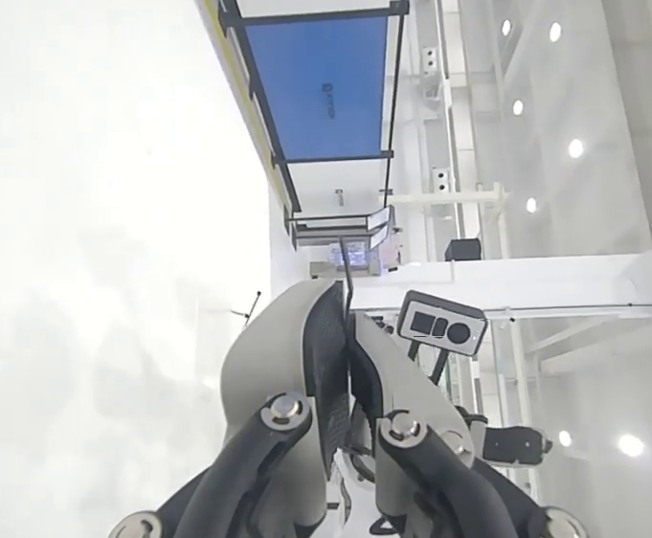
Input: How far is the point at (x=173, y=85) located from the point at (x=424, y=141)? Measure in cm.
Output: That's roughly 620.4 centimeters.
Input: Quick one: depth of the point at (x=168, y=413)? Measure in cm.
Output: It's roughly 33.9 centimeters from the lens.
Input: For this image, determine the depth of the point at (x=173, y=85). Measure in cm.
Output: Approximately 40.4 centimeters.
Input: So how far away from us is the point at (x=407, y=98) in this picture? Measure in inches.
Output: About 247.2 inches.
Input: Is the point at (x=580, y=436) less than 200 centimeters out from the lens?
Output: No.
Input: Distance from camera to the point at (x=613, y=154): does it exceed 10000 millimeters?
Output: No.
